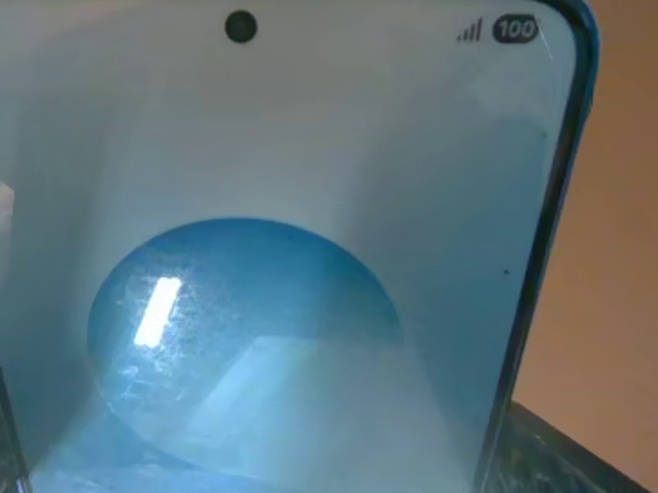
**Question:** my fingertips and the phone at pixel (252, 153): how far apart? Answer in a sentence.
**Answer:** The Euclidean distance from the gripper fingertips to the phone at pixel (252, 153) is 4.8 centimetres.

